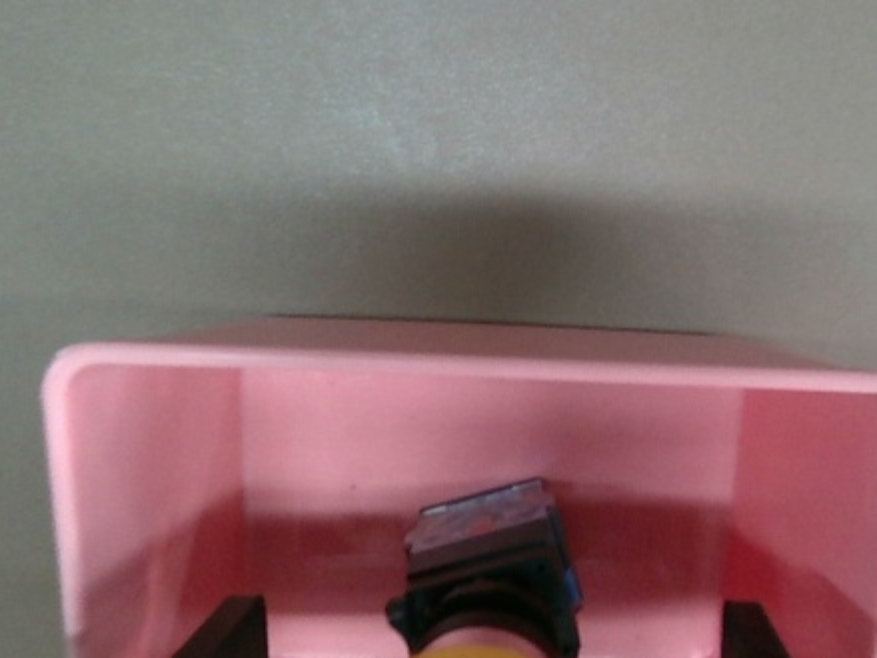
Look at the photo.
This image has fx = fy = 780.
[INFO] pink tray position in the image: (x=818, y=479)
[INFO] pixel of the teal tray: not in this picture
